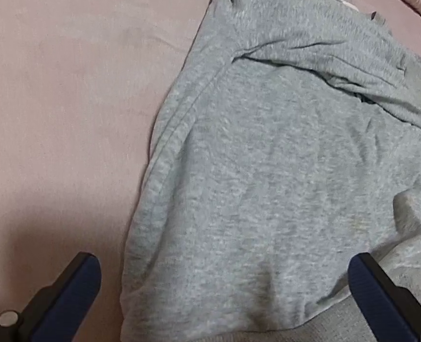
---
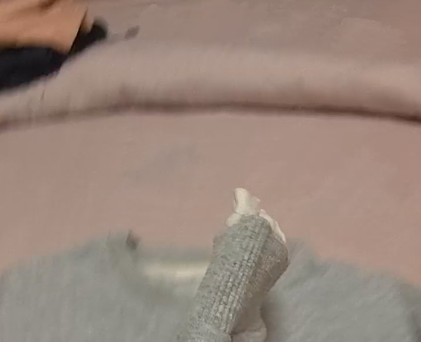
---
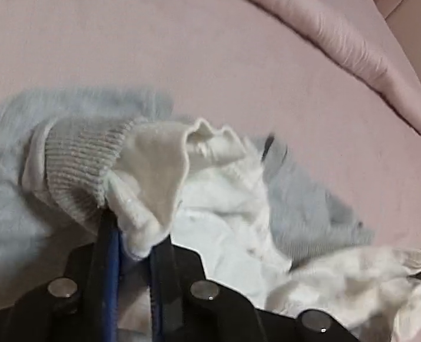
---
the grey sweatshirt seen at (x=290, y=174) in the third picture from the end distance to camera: 0.193 m
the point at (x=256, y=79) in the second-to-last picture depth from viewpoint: 0.476 m
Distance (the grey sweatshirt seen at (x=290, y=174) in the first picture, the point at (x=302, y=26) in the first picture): 0.140 m
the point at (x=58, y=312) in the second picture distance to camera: 0.257 m
